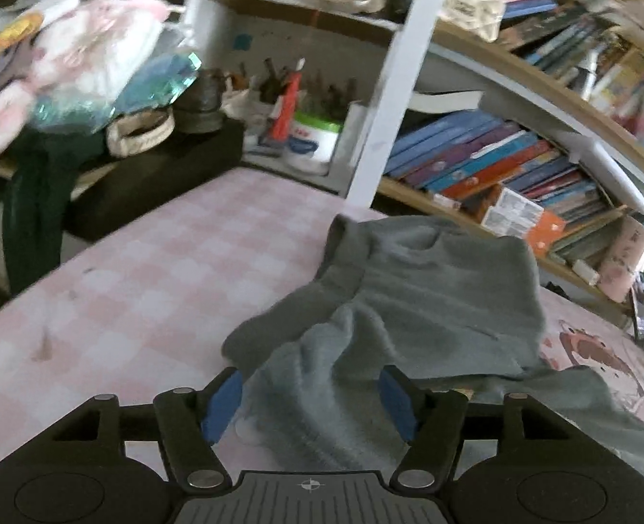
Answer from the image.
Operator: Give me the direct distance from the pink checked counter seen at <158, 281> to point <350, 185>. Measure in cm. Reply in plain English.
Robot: 36.8 cm or so.
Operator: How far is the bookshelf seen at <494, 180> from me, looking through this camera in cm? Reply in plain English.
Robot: The depth is 57.3 cm.
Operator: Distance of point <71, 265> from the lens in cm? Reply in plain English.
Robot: 22.6 cm, roughly.
